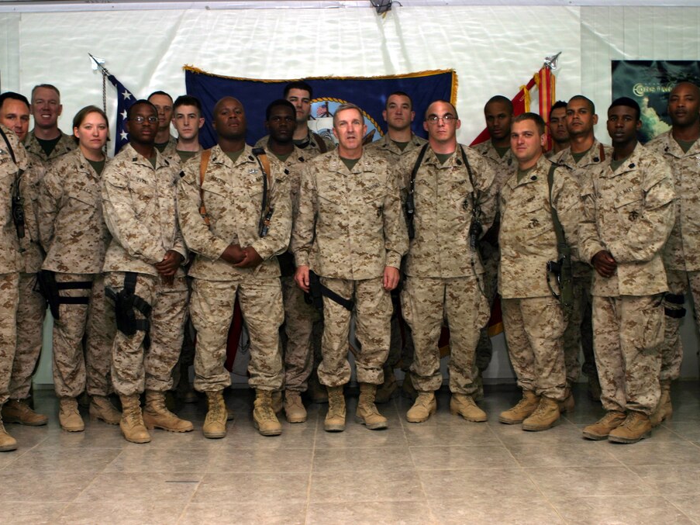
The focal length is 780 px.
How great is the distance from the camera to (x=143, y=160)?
178 inches

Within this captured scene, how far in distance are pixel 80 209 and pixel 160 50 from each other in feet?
5.98

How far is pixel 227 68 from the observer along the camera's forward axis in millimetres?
6012

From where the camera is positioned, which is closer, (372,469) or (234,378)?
(372,469)

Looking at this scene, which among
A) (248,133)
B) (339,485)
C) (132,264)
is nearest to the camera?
(339,485)

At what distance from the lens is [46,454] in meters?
4.19

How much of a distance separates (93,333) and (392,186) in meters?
2.07

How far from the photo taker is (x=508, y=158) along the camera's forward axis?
5.41 metres

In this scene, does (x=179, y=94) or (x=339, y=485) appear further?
(x=179, y=94)

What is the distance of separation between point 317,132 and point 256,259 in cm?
185

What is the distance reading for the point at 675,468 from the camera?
3.90 metres

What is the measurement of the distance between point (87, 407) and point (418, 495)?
9.07 ft

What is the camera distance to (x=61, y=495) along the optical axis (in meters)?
3.51

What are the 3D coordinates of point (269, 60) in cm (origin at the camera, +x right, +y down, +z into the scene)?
(-62, -156, 605)

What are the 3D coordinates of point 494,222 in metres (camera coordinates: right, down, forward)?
(0.93, -0.25, 5.07)

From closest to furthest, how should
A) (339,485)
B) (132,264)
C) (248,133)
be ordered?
(339,485) → (132,264) → (248,133)

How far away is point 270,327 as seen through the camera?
463 cm

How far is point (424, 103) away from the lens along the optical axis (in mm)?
6049

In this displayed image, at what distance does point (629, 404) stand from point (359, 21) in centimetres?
347

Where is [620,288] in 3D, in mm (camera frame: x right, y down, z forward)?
(1467, 139, 4299)

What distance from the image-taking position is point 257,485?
3646 millimetres

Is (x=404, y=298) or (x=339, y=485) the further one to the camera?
(x=404, y=298)

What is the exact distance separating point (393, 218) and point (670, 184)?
1.55 m
